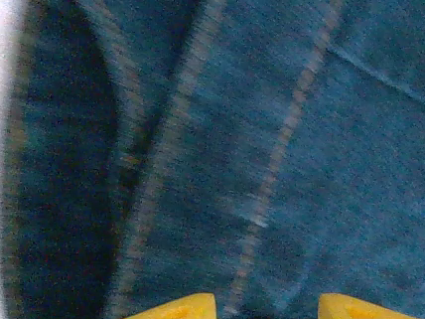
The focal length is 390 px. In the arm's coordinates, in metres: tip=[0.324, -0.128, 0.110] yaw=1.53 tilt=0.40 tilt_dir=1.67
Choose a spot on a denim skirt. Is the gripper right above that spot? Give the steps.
Denim skirt: pixel (330, 124)
Going straight down, the gripper lands at: (209, 214)
Offset right in the picture ~ 0.050 m
Offset up in the picture ~ 0.025 m
Picture right, in the arm's axes = (cos(yaw), sin(yaw)) = (cos(1.53), sin(1.53)) = (0.041, 0.999)
Picture up, in the arm's axes = (-sin(yaw), cos(yaw)) = (-0.999, 0.041)
Move = offset right * picture right + offset up * picture up = 0.050 * (0.041, 0.999) + 0.025 * (-0.999, 0.041) = (-0.023, 0.051) m
Target = tip + move = (0.324, -0.128) + (-0.023, 0.051) = (0.301, -0.077) m
Length of the move = sqrt((-0.023)**2 + 0.051**2) = 0.056 m
Lined up (within 0.02 m)? 0.056 >= 0.02, so no
